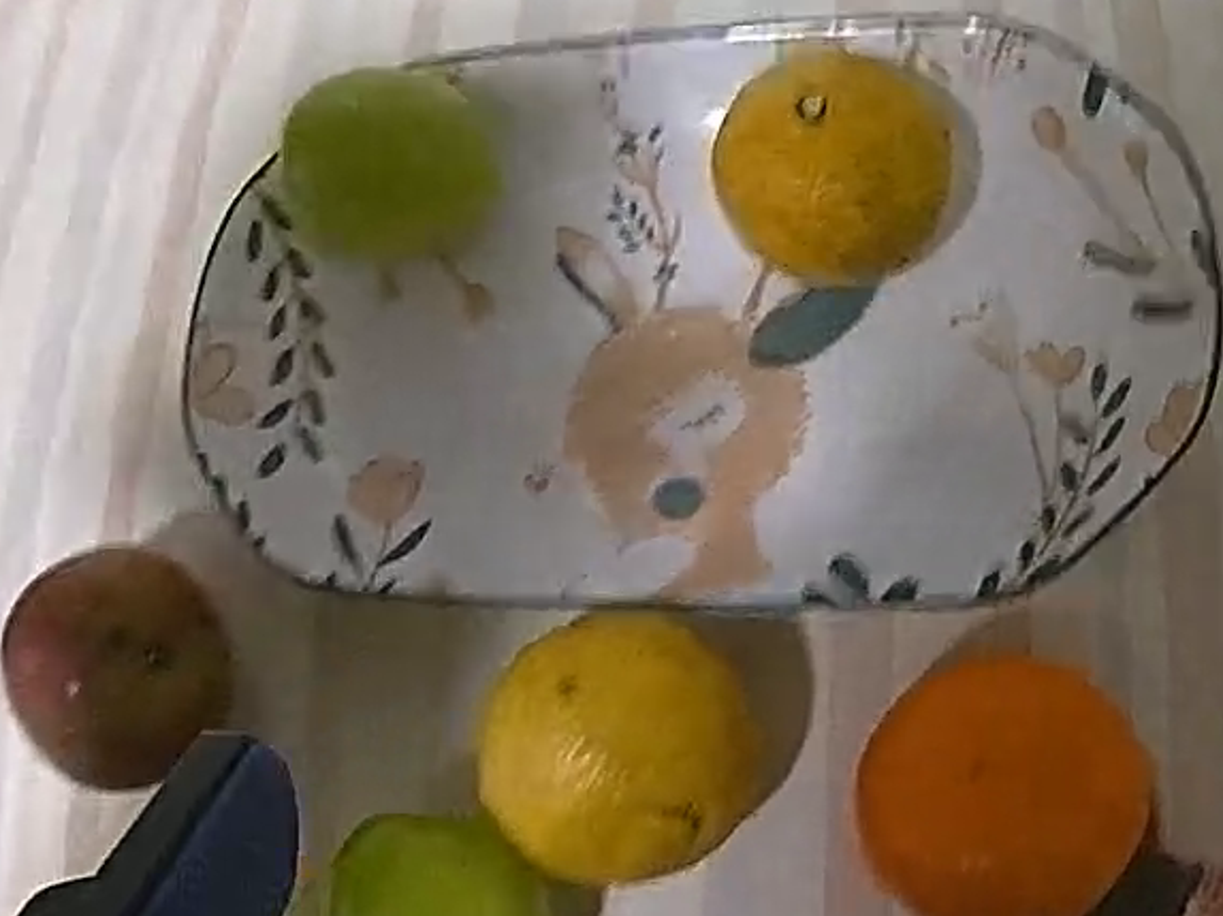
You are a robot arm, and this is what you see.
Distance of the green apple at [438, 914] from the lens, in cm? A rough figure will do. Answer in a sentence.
The camera sees the green apple at [438, 914] at a depth of 26 centimeters.
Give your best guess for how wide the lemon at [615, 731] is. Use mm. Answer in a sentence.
The span of the lemon at [615, 731] from edge to edge is 60 millimeters.
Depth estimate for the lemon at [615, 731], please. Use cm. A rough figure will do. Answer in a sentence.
The lemon at [615, 731] lies at roughly 26 centimeters from the camera.
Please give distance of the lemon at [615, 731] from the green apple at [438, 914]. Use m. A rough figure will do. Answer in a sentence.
The distance separating the lemon at [615, 731] and the green apple at [438, 914] is roughly 0.06 meters.
